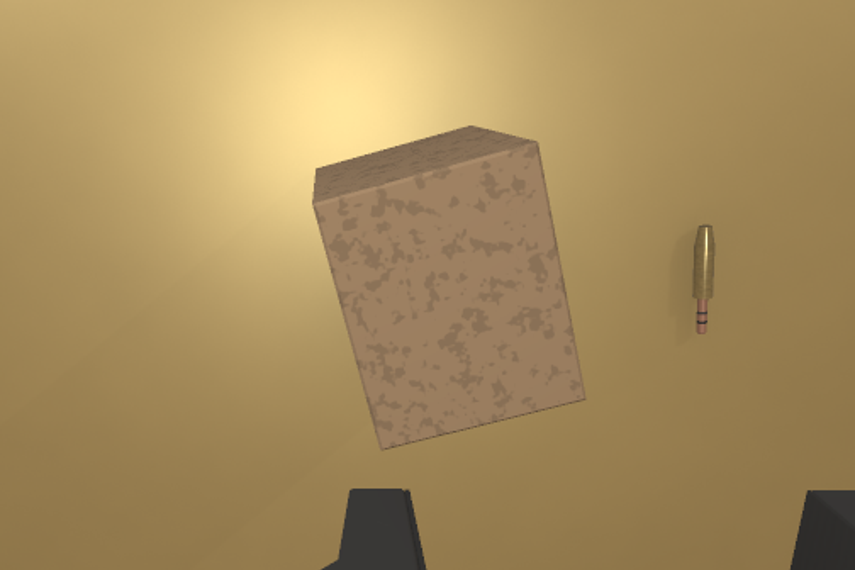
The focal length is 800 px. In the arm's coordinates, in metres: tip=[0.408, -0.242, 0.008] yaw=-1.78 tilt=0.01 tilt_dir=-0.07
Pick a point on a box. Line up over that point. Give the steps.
Box: pixel (450, 282)
Going straight down, the gripper lands at: (485, 346)
Error right in the image ≈ -0.010 m
Error up in the image ≈ 0.017 m
Image right, in the arm's axes = (cos(yaw), sin(yaw)) = (cos(-1.78), sin(-1.78)) = (-0.208, -0.978)
Image up, in the arm's axes = (-sin(yaw), cos(yaw)) = (0.978, -0.208)
Move = error right · image right + error up · image up = -0.010 · (-0.208, -0.978) + 0.017 · (0.978, -0.208) = (0.019, 0.006) m
Goal = tip + move = (0.408, -0.242) + (0.019, 0.006) = (0.427, -0.236) m
Distance to move = √(0.019² + 0.006²) = 0.01992 m
Lined up before moving (within 0.02 m)? 0.01992 < 0.02, so yes
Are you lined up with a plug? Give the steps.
Plug: pixel (703, 273)
Going straight down, the gripper lands at: (485, 346)
Error right in the image ≈ 0.094 m
Error up in the image ≈ 0.001 m
Image right, in the arm's axes = (cos(yaw), sin(yaw)) = (cos(-1.78), sin(-1.78)) = (-0.208, -0.978)
Image up, in the arm's axes = (-sin(yaw), cos(yaw)) = (0.978, -0.208)
Move = error right · image right + error up · image up = 0.094 · (-0.208, -0.978) + 0.001 · (0.978, -0.208) = (-0.019, -0.092) m
Goal = tip + move = (0.408, -0.242) + (-0.019, -0.092) = (0.389, -0.334) m
Distance to move = √((-0.019)² + (-0.092)²) = 0.094 m
Lined up (within 0.02 m)? 0.094 ≥ 0.02, so no
